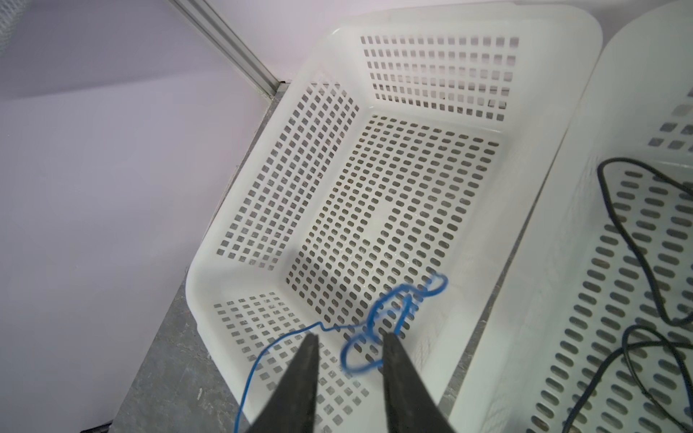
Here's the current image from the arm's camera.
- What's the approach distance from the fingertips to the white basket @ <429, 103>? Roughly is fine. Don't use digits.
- Twenty-five centimetres.
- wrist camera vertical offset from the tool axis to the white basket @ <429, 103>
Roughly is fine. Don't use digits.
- Up six centimetres.
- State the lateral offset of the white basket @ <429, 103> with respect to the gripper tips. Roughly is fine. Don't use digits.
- Right ten centimetres.
